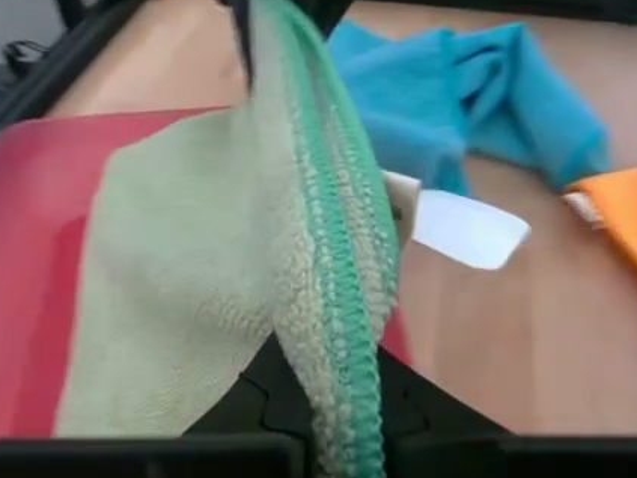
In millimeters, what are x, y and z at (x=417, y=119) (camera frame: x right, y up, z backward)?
(61, 75, -316)

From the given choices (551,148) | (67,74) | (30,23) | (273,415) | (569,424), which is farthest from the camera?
(30,23)

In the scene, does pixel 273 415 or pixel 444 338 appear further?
pixel 444 338

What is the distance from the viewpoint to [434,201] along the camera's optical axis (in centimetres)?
31.1

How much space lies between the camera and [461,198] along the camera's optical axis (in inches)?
12.49

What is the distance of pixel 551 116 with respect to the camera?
0.317 meters

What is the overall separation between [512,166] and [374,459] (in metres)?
0.313

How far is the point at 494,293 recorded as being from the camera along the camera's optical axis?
27.6cm

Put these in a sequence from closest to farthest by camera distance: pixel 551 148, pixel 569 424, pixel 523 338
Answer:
1. pixel 569 424
2. pixel 523 338
3. pixel 551 148

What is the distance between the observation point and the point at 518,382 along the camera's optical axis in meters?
0.244

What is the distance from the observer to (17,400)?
22.0 cm

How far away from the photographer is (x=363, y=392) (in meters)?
0.070

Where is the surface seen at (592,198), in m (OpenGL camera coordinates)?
(0.160, 0.024, -0.304)

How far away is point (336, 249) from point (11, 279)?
23.3 cm

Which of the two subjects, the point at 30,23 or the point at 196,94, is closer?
the point at 196,94

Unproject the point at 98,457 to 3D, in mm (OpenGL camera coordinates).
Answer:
(-16, -16, -33)

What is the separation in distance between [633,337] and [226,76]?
0.331 m

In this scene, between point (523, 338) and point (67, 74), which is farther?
point (67, 74)

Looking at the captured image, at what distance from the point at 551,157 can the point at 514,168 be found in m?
0.028

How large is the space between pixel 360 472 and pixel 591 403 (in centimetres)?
22.1

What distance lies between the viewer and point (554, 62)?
424mm

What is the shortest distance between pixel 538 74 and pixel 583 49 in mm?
153

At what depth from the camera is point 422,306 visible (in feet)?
0.883
